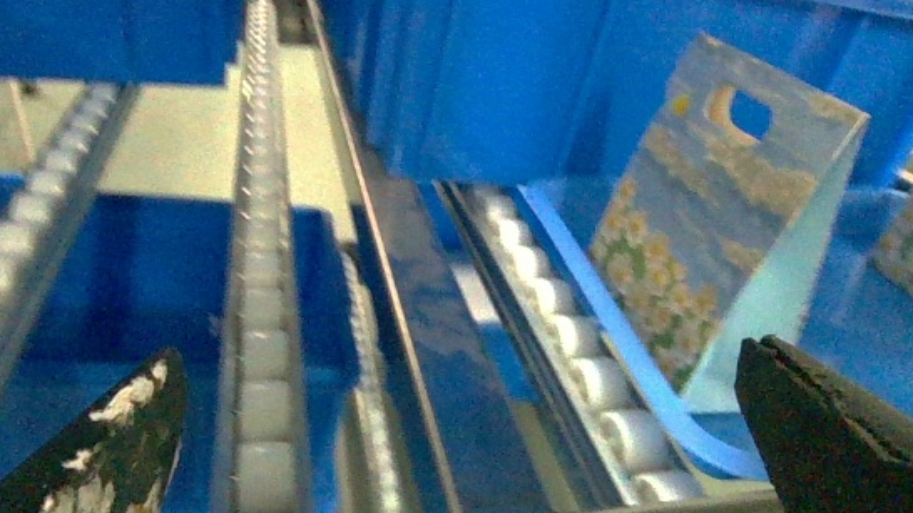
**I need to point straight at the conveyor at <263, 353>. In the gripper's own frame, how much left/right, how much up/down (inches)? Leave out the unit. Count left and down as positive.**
+3, +6

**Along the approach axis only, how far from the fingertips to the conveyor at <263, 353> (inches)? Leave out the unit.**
7

